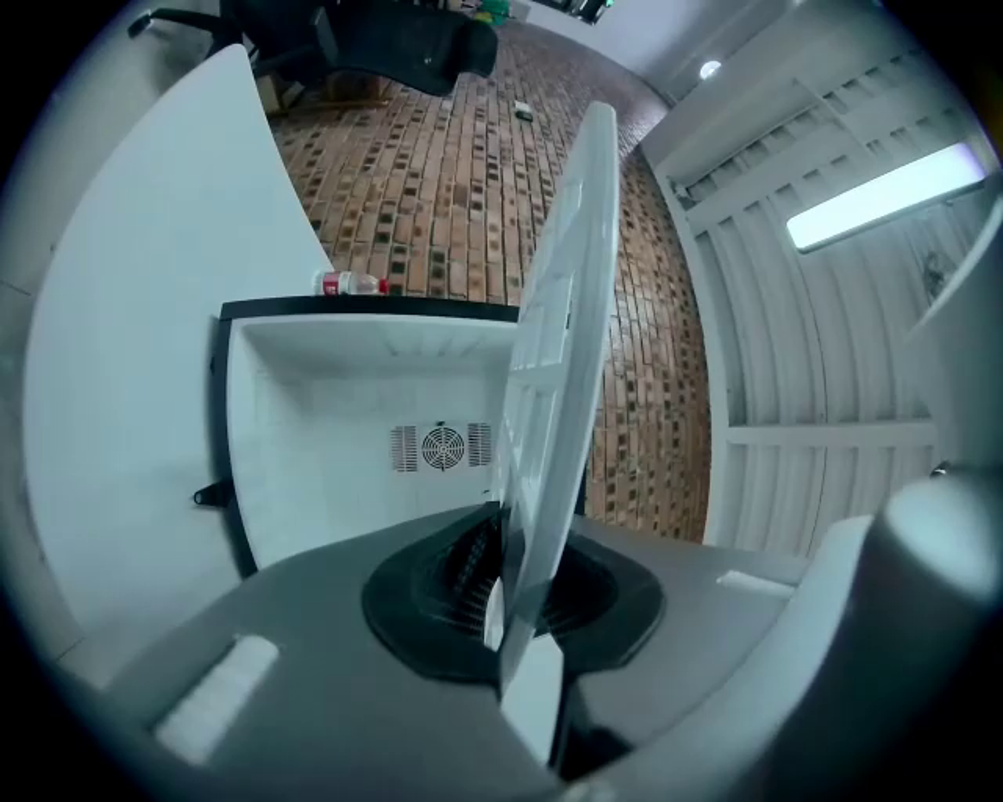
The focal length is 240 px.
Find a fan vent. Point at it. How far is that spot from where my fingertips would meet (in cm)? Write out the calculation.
Where the fingertips would meet: at (519, 503), depth ≈ 11.0 cm
Fan vent: at (444, 444), depth ≈ 43.3 cm
Forward = object depth - fingertip depth = 43.3 - 11.0 = 32.3 cm
Right of the fingertips ≈ -12.0 cm
Down from the fingertips ≈ 3.9 cm
Straight-line distance = sqrt(forward^2 + right^2 + down^2) = sqrt(32.3^2 + (-12.0)^2 + 3.9^2) = 34.7 cm
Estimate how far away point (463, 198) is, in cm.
68.1
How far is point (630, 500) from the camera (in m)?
0.83
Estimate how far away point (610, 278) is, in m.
0.06
